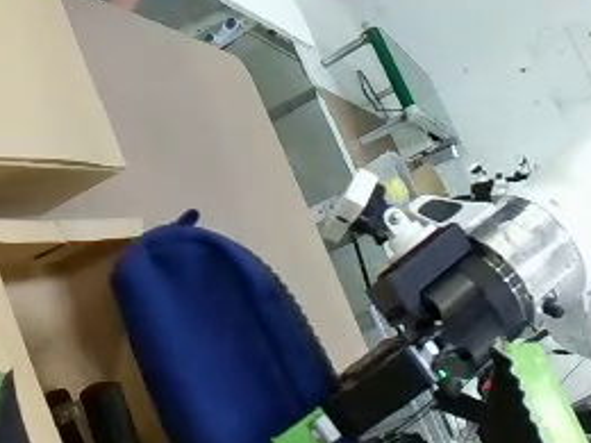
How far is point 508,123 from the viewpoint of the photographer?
345.1cm

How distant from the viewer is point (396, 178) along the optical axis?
7.306 ft

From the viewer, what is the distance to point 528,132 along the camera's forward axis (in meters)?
3.424

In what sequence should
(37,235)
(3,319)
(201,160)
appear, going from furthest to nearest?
(201,160), (37,235), (3,319)

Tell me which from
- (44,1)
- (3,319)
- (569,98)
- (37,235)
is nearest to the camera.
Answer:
(3,319)

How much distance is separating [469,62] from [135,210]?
2.958 m

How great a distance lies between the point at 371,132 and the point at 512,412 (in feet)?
7.298

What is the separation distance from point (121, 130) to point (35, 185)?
27.9cm

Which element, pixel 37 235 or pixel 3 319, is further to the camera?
pixel 37 235

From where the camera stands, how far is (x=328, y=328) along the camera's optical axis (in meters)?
1.141

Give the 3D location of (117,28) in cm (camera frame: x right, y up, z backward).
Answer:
(-20.6, 22.4, -92.2)

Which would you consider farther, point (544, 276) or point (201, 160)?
point (201, 160)

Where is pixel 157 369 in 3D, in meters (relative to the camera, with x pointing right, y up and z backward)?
(-0.079, -0.087, -0.472)

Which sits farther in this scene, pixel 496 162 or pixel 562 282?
pixel 496 162

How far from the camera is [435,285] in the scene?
0.520m

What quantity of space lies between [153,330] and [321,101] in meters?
1.696

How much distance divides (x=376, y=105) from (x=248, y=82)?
1.305 m

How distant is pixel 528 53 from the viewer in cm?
344.1

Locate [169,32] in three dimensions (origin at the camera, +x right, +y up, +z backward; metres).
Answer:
(-0.166, 0.251, -1.067)

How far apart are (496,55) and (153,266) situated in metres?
3.240

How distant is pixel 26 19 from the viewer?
0.559m

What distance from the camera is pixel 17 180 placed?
20.92 inches

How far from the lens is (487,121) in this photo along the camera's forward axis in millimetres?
3472
